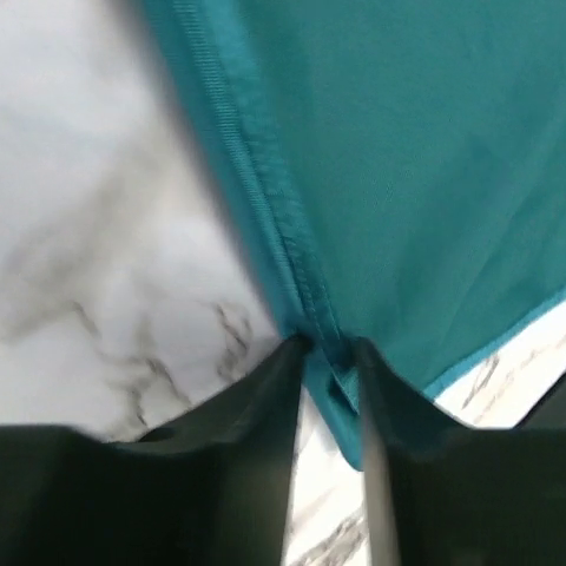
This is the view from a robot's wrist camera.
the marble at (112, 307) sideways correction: left by 5 cm
